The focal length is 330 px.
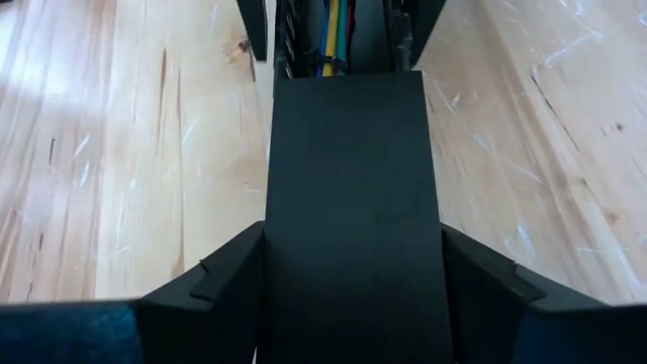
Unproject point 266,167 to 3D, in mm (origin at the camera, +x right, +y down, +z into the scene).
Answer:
(-25, -6, 149)

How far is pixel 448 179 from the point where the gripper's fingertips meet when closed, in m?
0.053

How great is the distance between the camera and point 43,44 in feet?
0.657

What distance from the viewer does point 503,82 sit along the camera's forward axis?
147 millimetres

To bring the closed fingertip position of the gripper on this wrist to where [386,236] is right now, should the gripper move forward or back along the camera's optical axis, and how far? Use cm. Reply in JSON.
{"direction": "back", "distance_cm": 2.5}

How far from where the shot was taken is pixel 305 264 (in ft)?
0.273

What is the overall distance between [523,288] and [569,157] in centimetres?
9.6

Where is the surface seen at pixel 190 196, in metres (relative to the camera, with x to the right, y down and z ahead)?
(-0.060, 0.008, 0.149)

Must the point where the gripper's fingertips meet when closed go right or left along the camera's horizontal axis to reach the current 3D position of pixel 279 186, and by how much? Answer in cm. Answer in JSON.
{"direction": "left", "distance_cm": 2.3}

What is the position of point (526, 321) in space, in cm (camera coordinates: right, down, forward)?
(3.8, 2.6, 6.0)

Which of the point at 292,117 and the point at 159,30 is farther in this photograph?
the point at 159,30

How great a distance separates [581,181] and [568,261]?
0.108 ft

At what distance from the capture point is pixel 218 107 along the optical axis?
0.164m

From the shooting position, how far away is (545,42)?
0.151 m

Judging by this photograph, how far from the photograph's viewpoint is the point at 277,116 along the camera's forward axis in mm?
101

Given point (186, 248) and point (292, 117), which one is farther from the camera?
point (186, 248)

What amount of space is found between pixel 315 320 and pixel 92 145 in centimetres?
15.6

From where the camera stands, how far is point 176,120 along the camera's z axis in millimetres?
165

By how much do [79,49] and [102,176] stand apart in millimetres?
92

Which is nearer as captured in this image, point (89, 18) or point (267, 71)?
point (267, 71)

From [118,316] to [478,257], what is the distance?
0.073 metres

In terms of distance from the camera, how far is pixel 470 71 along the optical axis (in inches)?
5.95

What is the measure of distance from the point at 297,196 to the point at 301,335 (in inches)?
1.37

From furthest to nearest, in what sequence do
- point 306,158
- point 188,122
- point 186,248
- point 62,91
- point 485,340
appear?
point 62,91 → point 188,122 → point 186,248 → point 306,158 → point 485,340

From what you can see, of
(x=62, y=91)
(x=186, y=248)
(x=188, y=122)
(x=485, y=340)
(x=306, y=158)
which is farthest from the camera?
(x=62, y=91)

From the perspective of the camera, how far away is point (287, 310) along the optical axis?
0.080m

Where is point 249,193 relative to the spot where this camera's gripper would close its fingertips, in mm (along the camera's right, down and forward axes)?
(-43, -13, 37)
